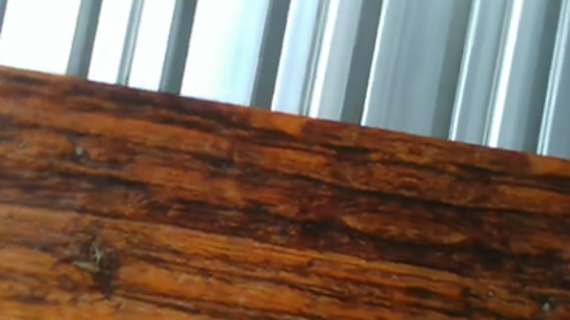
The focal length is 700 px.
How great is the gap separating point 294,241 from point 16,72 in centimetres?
13.6

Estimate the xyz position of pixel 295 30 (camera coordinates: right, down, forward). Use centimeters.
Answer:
(0.5, -5.6, 30.4)

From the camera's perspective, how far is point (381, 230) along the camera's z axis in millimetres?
293

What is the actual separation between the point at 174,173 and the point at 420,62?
0.377ft

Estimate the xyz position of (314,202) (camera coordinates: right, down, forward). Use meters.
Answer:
(0.012, 0.018, 0.294)

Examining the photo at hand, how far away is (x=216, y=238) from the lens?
0.292 m

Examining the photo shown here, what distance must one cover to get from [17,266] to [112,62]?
9.3 centimetres

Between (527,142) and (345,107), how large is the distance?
7.9 centimetres

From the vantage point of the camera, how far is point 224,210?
29.4 centimetres

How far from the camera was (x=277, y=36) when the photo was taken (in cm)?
30.4

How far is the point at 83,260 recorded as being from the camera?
29.1 cm

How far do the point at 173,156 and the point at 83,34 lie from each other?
6.5 cm

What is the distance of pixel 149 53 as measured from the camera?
30.3 cm

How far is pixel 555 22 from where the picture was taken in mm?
305

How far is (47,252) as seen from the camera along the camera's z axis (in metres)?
0.291

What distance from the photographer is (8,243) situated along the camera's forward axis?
29.2 centimetres

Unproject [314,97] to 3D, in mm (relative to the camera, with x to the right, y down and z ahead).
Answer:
(13, -27, 301)

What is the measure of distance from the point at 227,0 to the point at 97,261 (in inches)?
4.85
